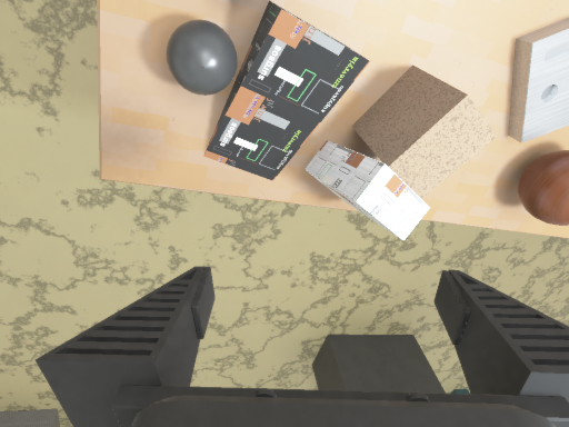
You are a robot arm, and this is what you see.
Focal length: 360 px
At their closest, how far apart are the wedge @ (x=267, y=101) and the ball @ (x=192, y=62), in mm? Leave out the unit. 6
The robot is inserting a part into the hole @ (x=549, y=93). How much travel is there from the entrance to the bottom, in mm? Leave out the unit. 6
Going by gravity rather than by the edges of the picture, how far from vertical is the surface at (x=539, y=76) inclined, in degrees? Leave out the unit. 90
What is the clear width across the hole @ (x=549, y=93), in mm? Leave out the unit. 14
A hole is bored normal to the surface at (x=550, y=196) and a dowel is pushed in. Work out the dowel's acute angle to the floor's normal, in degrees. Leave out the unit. 63
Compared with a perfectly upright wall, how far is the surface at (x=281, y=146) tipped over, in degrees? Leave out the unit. 70
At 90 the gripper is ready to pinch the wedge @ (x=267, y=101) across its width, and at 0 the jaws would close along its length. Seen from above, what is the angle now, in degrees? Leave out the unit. 61
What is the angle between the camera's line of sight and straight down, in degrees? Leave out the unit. 38
